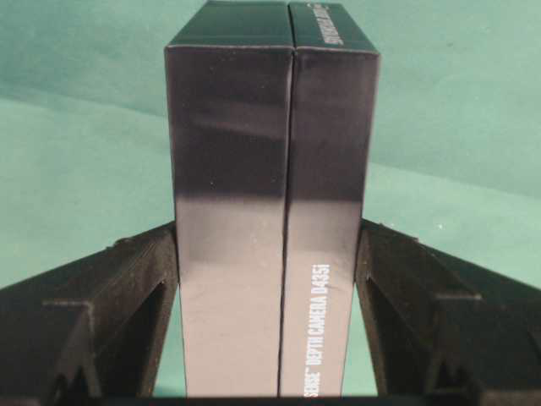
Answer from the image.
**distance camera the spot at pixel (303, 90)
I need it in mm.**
115 millimetres

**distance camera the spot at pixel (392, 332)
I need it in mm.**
125 millimetres

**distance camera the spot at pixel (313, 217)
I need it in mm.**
134 millimetres

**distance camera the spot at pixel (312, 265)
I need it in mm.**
143 millimetres

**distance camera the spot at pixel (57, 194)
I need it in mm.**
324 millimetres

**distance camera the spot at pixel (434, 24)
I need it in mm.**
278 millimetres

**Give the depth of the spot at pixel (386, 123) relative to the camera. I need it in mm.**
298 millimetres

